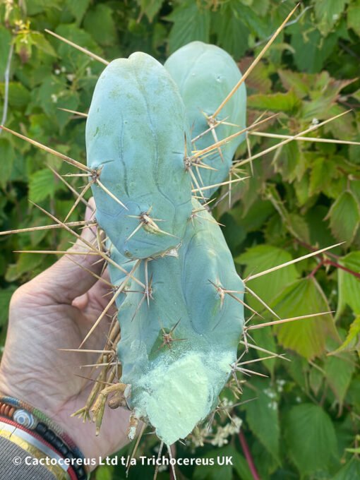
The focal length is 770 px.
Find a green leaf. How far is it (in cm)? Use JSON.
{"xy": [304, 328], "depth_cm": 60.8}
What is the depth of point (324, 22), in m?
0.630
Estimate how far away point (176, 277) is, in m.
0.428
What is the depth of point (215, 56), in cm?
51.3
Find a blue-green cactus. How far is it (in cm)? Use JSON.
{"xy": [176, 246], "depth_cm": 40.6}
